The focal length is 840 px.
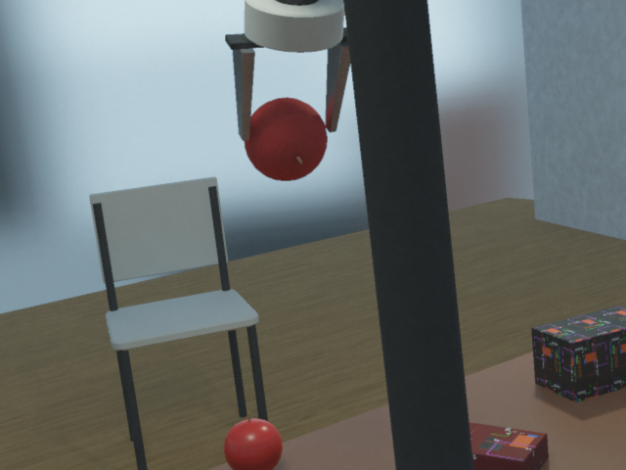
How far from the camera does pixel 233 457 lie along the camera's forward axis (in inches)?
32.79

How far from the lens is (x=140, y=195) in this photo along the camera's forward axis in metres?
2.758

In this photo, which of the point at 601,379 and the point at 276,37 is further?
the point at 601,379

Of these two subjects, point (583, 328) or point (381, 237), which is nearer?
point (381, 237)

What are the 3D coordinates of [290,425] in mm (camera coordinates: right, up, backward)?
(-74, -642, -2839)

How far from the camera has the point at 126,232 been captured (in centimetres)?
276.3

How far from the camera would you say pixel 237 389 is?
293.9 cm

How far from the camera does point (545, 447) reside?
2.657ft

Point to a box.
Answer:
(507, 447)

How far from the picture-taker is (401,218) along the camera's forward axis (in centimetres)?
41.4

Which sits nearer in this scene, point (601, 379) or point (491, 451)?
point (491, 451)

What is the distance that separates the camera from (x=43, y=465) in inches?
108.13

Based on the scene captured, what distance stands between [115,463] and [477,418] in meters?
2.017

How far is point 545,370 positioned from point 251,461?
1.225ft

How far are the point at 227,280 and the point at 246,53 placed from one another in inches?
87.10

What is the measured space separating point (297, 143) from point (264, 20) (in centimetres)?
11.8

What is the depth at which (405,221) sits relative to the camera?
0.414 metres

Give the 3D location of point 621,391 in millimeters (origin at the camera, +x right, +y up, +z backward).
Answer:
(352, -178, -959)
